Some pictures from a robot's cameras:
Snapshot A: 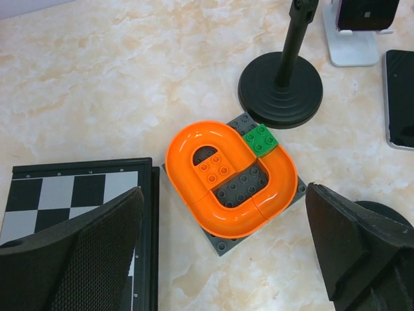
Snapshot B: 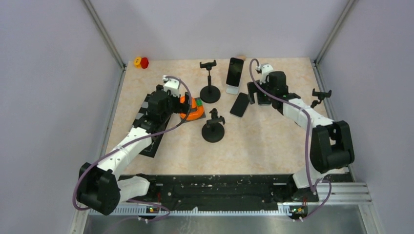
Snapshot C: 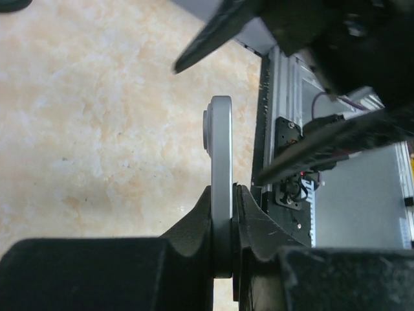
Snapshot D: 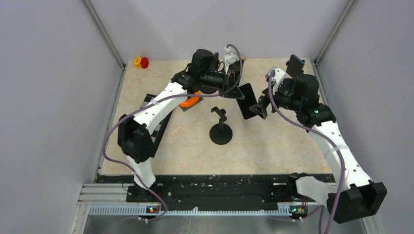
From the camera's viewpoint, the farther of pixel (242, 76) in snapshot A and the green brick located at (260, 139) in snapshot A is pixel (242, 76) in snapshot A.
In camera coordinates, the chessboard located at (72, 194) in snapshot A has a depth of 0.31 meters.
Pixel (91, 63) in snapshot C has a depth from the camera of 0.44 meters.
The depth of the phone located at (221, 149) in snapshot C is 0.10 meters.
